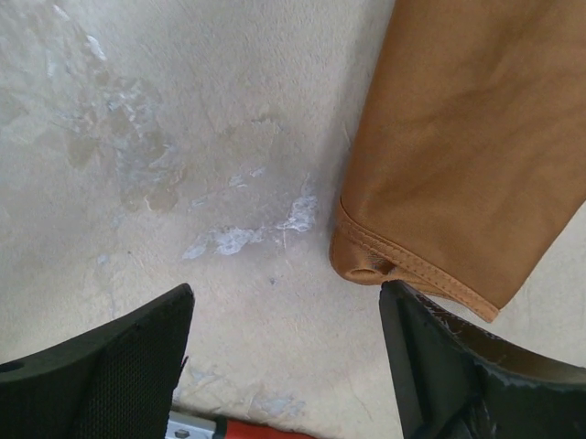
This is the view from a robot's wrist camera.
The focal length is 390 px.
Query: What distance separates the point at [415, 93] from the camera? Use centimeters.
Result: Around 13.8 cm.
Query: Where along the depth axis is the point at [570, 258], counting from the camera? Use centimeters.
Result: Around 20.3 cm.
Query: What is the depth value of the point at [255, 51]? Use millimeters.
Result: Around 150 mm.
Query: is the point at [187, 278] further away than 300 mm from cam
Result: No.
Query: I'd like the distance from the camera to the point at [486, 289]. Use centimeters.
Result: Around 18.2 cm.
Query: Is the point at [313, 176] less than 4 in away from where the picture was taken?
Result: No.
